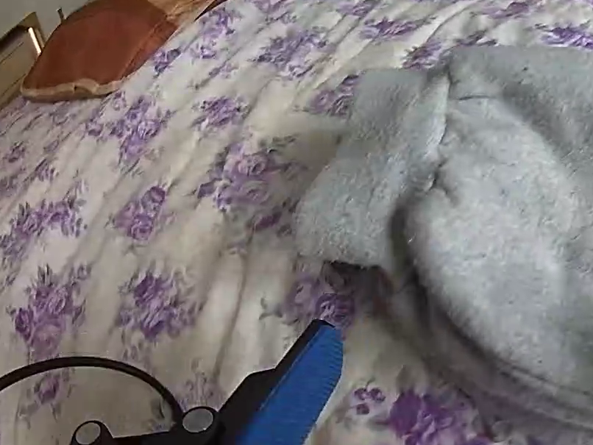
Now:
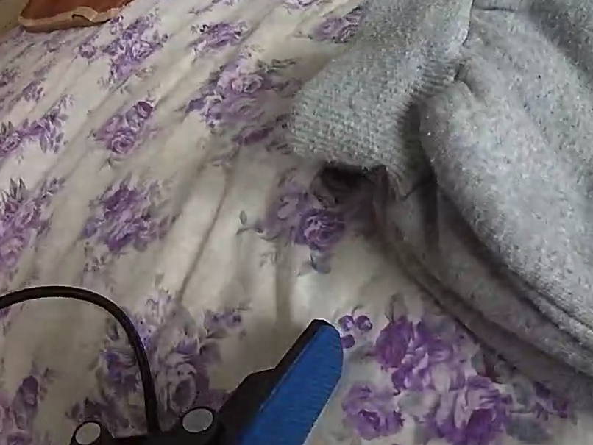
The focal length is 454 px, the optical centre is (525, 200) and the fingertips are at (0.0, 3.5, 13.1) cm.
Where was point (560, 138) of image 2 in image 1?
[539, 216]
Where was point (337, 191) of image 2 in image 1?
[346, 273]
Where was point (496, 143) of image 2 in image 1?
[470, 244]
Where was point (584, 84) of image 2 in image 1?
[558, 159]
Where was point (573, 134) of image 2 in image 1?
[550, 210]
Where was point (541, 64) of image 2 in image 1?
[514, 150]
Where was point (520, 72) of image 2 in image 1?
[495, 163]
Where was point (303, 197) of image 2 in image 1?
[315, 283]
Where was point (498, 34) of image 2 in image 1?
[473, 127]
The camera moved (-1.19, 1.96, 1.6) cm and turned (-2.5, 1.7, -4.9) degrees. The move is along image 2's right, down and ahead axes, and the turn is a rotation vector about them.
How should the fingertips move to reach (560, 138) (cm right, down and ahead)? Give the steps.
Same point in image 1: (539, 216)
Lens distortion: small
With the camera's turn undone = (539, 216) rotated by (2.5, -1.7, 4.9) degrees = (525, 197)
Disparity in y = 197 − 138 = 59 px
Pixels from centre = 197 − 200 = -3 px
Depth = (focal length × move down − pixels from centre × move ahead) ÷ disparity = (454 × 1.96 − (-3) × 1.6) ÷ 59 = (889.84 − (-4.8)) ÷ 59 = 894.64 ÷ 59 = 15.2 cm
Right of the camera = (x − centre x) × depth ÷ focal length = (560 − 525) × 15.2 ÷ 454 = 1.2 cm
Down from the camera = (y − centre y) × depth ÷ focal length = (138 − 200) × 15.2 ÷ 454 = -2.1 cm
Offset = (right, down, depth) − fingertips = (1.2, -2.1, 15.2) − (0.0, 3.5, 13.1) = (1.2, -5.6, 2.1) cm
Is that point where the fingertips would close? no
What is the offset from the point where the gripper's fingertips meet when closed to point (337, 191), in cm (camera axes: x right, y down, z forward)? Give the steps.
Same point in image 1: (346, 273)
Lens distortion: too large to triangulate
Depth by eye ≈ 15.5 cm
Right of the camera ≈ -6.9 cm
Down from the camera ≈ -0.3 cm
Offset = (right, down, depth) − fingertips = (-6.9, -0.3, 15.5) − (0.0, 3.5, 13.1) = (-6.9, -3.8, 2.4) cm
Is that point where the fingertips would close? no
